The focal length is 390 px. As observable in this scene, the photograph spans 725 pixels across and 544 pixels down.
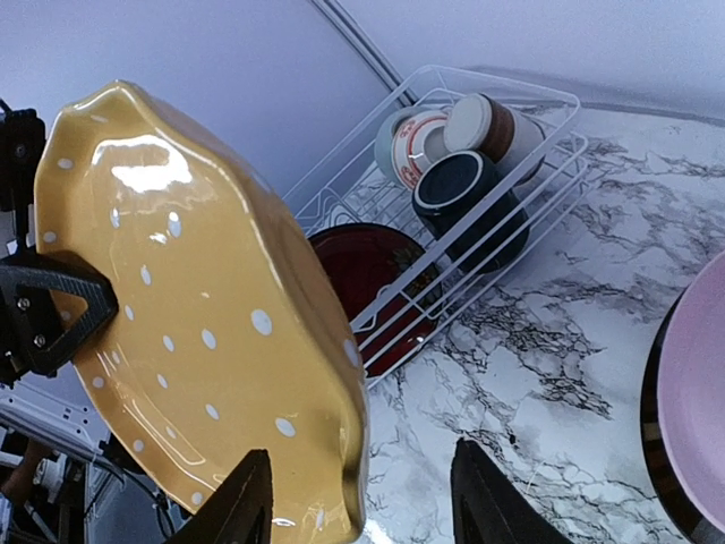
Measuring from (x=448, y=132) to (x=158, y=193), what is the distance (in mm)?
324

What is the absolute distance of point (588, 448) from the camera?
0.229 m

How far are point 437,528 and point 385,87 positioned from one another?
0.748 meters

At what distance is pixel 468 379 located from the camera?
33.4 cm

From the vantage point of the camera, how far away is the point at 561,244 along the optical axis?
343 mm

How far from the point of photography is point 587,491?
0.211m

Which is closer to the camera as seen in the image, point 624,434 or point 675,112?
point 624,434

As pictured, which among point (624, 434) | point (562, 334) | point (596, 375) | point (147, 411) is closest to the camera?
point (147, 411)

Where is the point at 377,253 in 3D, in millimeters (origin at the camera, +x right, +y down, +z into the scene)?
(22, -14, 353)

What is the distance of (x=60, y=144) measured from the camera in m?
0.114

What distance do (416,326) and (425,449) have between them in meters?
0.114

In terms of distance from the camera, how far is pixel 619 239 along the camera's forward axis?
299 millimetres

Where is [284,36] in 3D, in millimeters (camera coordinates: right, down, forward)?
(-125, -422, 619)

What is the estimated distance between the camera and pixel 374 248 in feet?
1.147

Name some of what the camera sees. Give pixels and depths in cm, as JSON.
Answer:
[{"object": "dark teal mug", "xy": [462, 193], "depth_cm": 30.2}, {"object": "dark red floral plate", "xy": [368, 266], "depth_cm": 35.8}]

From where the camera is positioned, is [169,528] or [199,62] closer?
[169,528]

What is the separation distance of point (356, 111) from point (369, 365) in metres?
0.540

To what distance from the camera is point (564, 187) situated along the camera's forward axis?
0.372 meters
